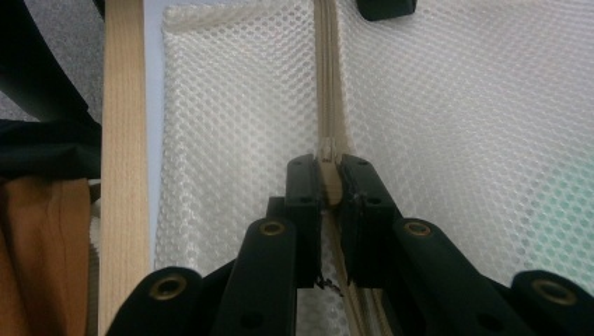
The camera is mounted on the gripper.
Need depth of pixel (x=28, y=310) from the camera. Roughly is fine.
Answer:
6 in
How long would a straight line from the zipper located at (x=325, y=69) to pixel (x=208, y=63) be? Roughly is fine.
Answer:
2 in
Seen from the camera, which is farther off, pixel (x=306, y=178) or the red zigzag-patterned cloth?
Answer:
no red zigzag-patterned cloth in this image
